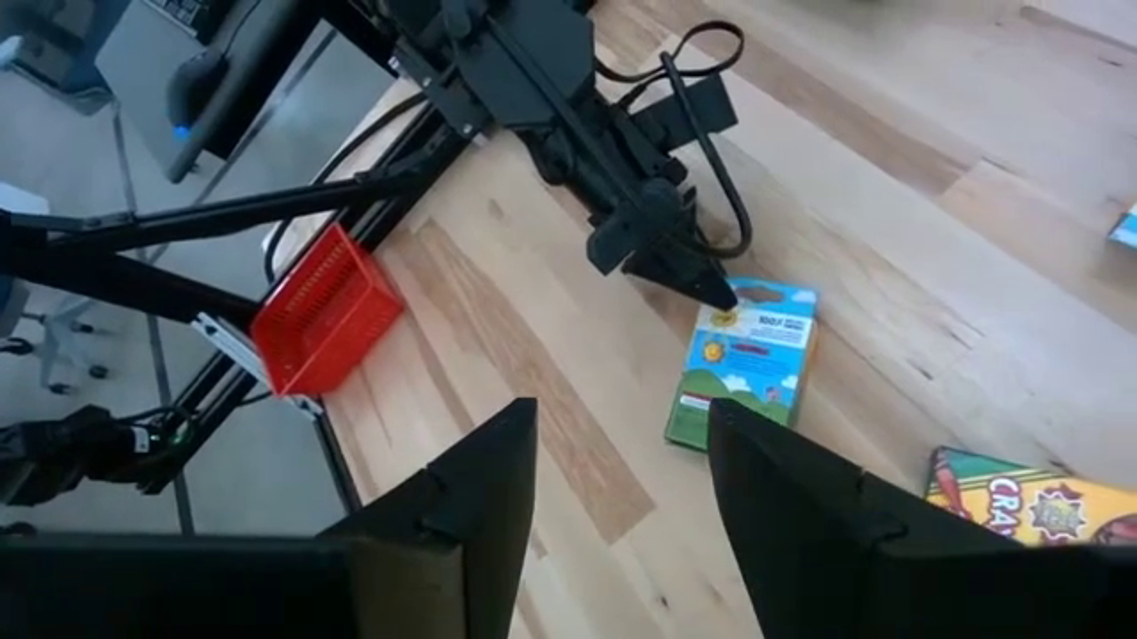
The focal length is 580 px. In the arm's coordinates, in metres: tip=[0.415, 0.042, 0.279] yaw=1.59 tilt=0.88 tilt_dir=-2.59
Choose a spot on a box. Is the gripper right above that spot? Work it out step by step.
Box: pixel (752, 343)
Spot straight below the gripper: (839, 505)
Offset right in the picture ≈ -0.032 m
Offset up in the picture ≈ 0.097 m
Picture right, in the arm's axes = (cos(yaw), sin(yaw)) = (cos(1.59), sin(1.59)) = (-0.019, 1.000)
Picture up, in the arm's axes = (-sin(yaw), cos(yaw)) = (-1.000, -0.019)
Move = offset right · picture right + offset up · picture up = -0.032 · (-0.019, 1.000) + 0.097 · (-1.000, -0.019) = (-0.096, -0.034) m
Target = tip + move = (0.415, 0.042) + (-0.096, -0.034) = (0.319, 0.008) m
Length of the move = √((-0.096)² + (-0.034)²) = 0.102 m
Lined up (within 0.02 m)? 0.102 ≥ 0.02, so no
